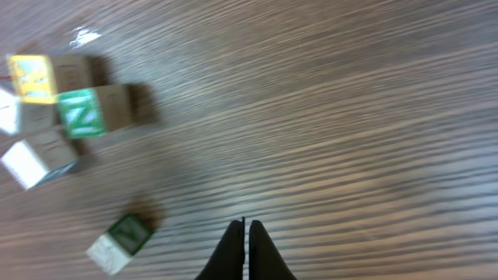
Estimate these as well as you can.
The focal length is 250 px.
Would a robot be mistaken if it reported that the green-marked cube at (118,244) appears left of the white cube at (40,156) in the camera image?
Yes.
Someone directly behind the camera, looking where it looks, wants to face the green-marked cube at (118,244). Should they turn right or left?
Left.
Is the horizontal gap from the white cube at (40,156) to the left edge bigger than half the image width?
No.
